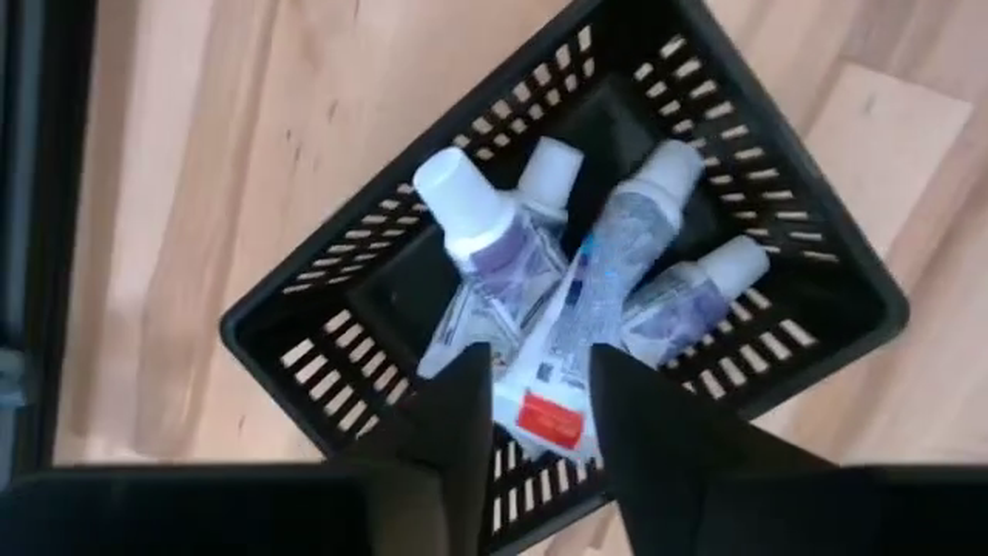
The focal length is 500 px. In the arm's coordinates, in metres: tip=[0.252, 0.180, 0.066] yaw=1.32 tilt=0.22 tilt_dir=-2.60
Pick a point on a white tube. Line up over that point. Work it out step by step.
White tube: pixel (561, 348)
Where the gripper would land: (555, 316)
Offset right in the image: about 0.002 m
Offset up in the image: about -0.010 m
Image right, in the arm's axes = (cos(yaw), sin(yaw)) = (cos(1.32), sin(1.32)) = (0.248, 0.969)
Image up, in the arm's axes = (-sin(yaw), cos(yaw)) = (-0.969, 0.248)
Move = offset right * image right + offset up * image up = 0.002 * (0.248, 0.969) + (-0.010) * (-0.969, 0.248) = (0.010, -0.001) m
New position = tip + move = (0.252, 0.180) + (0.010, -0.001) = (0.262, 0.179) m
Distance to move = sqrt(0.010^2 + (-0.001)^2) = 0.010 m
Lined up to begin with (within 0.02 m)? 0.010 < 0.02, so yes
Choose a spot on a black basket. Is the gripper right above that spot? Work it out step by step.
Black basket: pixel (309, 334)
Where the gripper would land: (555, 316)
Offset right in the image: about -0.080 m
Offset up in the image: about -0.008 m
Image right, in the arm's axes = (cos(yaw), sin(yaw)) = (cos(1.32), sin(1.32)) = (0.248, 0.969)
Image up, in the arm's axes = (-sin(yaw), cos(yaw)) = (-0.969, 0.248)
Move = offset right * image right + offset up * image up = -0.080 * (0.248, 0.969) + (-0.008) * (-0.969, 0.248) = (-0.012, -0.080) m
New position = tip + move = (0.252, 0.180) + (-0.012, -0.080) = (0.240, 0.100) m
Distance to move = sqrt((-0.012)^2 + (-0.080)^2) = 0.081 m
Lined up (within 0.02 m)? 0.081 >= 0.02, so no
